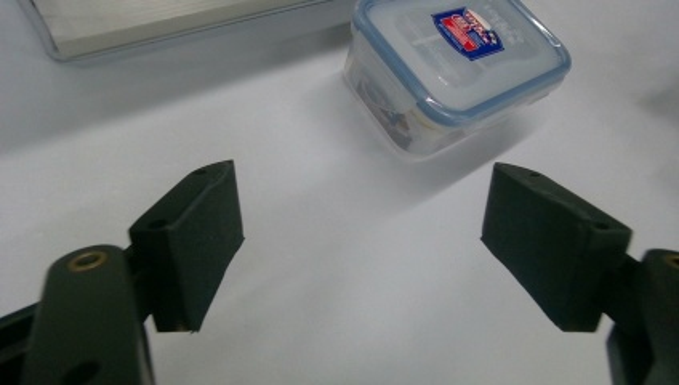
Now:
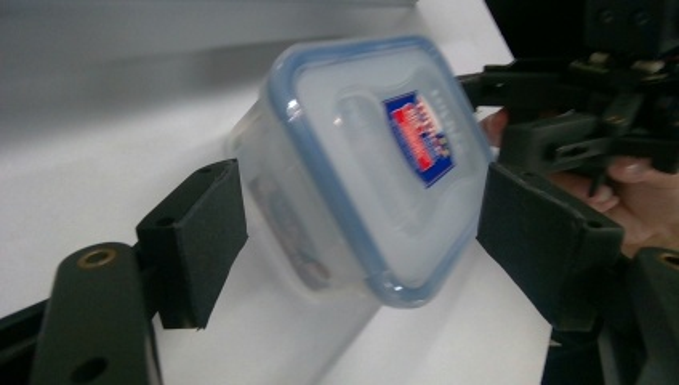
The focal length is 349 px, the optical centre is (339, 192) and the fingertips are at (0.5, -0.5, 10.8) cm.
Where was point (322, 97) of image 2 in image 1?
[385, 17]
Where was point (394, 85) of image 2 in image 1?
[443, 5]
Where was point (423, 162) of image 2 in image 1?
[468, 46]
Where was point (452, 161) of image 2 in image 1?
[500, 46]
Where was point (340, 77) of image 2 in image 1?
[399, 6]
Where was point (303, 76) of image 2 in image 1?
[372, 8]
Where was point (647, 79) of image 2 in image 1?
out of view
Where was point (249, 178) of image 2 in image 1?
[356, 85]
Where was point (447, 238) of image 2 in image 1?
[492, 92]
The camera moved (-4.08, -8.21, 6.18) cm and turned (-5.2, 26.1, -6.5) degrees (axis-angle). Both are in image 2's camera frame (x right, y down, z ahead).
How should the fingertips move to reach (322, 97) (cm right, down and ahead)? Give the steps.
Match in image 1: (385, 17)
Lens distortion: small
Without the rotation = (385, 17) rotated by (5.2, -26.1, 6.5) degrees = (244, -34)
Disparity in y = -34 − 97 = -131 px
Pixels from centre = -34 − 192 = -226 px
Depth = (focal length × move down − pixels from centre × move ahead) ÷ disparity = (349 × (-8.21) − (-226) × 6.18) ÷ (-131) = (-2865.29 − (-1396.68)) ÷ (-131) = -1468.61 ÷ (-131) = 11.2 cm
Right of the camera = (x − centre x) × depth ÷ focal length = (322 − 339) × 11.2 ÷ 349 = -0.5 cm
Down from the camera = (y − centre y) × depth ÷ focal length = (97 − 192) × 11.2 ÷ 349 = -3.0 cm
From the fingertips = (right, down, depth) − fingertips = (-0.5, -3.0, 11.2) − (0.5, -0.5, 10.8) = (-1.0, -2.5, 0.4) cm
If I closed now, would that point be between the fingertips? no
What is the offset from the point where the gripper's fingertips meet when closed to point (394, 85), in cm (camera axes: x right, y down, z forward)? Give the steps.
Match in image 1: (443, 5)
Lens distortion: small
Without the rotation = (443, 5) rotated by (5.2, -26.1, 6.5) degrees = (304, -25)
Disparity in y = -25 − 85 = -110 px
Pixels from centre = -25 − 192 = -217 px
Depth = (focal length × move down − pixels from centre × move ahead) ÷ disparity = (349 × (-8.21) − (-217) × 6.18) ÷ (-110) = (-2865.29 − (-1341.06)) ÷ (-110) = -1524.23 ÷ (-110) = 13.9 cm
Right of the camera = (x − centre x) × depth ÷ focal length = (394 − 339) × 13.9 ÷ 349 = 2.2 cm
Down from the camera = (y − centre y) × depth ÷ focal length = (85 − 192) × 13.9 ÷ 349 = -4.3 cm
From the fingertips = (right, down, depth) − fingertips = (2.2, -4.3, 13.9) − (0.5, -0.5, 10.8) = (1.7, -3.8, 3.1) cm
If I closed now, would that point be between the fingertips? no
